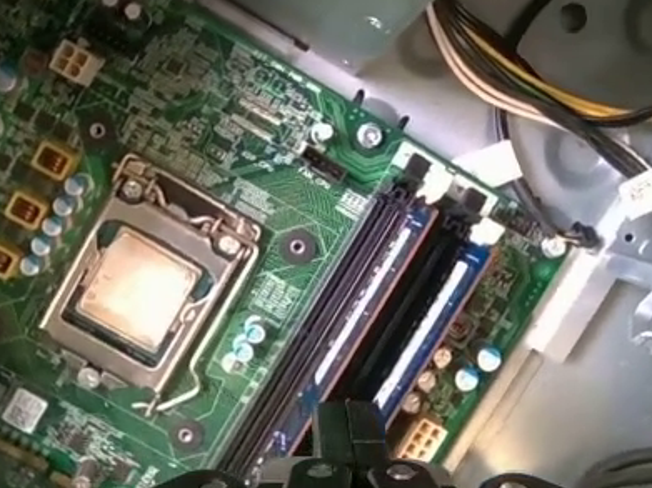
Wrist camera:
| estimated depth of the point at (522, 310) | 0.23 m. |
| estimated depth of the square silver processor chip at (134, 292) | 0.21 m. |
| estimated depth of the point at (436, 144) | 0.23 m. |
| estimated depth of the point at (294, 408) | 0.22 m. |
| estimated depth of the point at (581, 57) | 0.23 m. |
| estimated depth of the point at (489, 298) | 0.23 m. |
